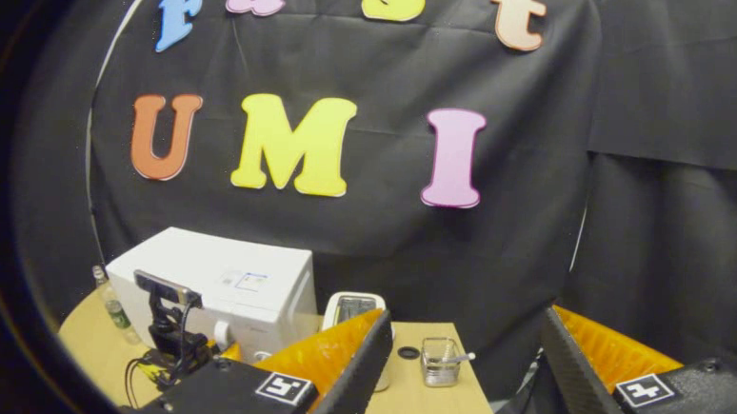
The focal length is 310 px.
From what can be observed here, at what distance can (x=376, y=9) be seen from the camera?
0.760m

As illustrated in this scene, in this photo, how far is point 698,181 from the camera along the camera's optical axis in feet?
1.165

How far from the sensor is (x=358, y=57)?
79.4 centimetres

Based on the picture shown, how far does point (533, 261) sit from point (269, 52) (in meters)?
1.109

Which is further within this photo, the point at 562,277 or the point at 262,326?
the point at 562,277

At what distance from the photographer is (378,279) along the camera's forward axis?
88.4cm

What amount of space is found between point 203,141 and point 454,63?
807 mm

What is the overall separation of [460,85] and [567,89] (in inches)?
14.17

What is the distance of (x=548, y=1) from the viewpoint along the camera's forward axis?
67.8 centimetres

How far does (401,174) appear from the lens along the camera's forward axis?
0.831 m

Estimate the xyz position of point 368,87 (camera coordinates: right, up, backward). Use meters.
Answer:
(-0.019, 0.382, -0.811)

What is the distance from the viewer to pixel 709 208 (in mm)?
322

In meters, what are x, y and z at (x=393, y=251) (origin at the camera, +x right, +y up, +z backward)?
(0.069, -0.145, -0.866)

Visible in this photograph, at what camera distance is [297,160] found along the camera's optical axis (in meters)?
0.854

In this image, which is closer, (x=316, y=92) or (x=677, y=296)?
(x=677, y=296)

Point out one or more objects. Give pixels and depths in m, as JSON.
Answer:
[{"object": "microwave", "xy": [228, 288], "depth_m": 0.492}]

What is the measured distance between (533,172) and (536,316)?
0.583 m

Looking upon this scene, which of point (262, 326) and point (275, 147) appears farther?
point (275, 147)
